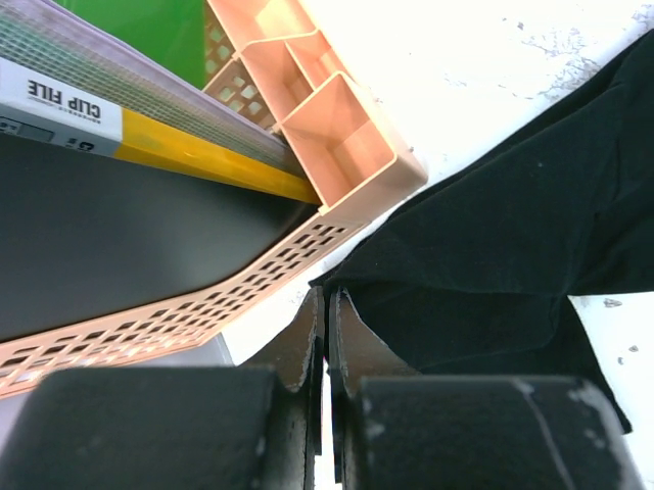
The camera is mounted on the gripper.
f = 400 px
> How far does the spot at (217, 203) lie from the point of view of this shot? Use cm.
23.2
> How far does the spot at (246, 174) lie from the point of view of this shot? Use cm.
24.7
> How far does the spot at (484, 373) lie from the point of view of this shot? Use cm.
30.6
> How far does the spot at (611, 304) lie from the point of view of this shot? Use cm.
28.4
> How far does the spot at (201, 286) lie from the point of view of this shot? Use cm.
31.1
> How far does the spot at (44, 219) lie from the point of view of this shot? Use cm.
16.9
